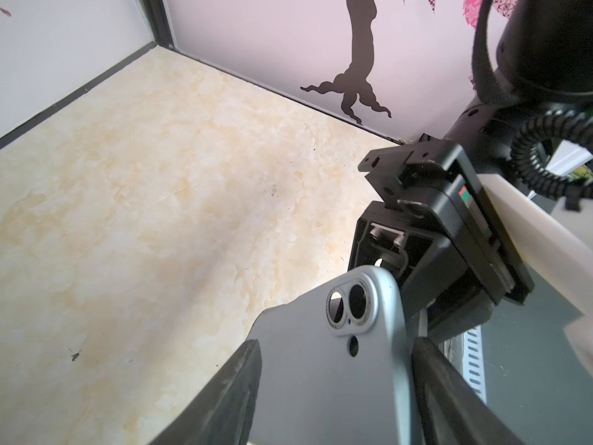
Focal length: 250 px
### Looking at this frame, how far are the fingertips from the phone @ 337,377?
14 millimeters

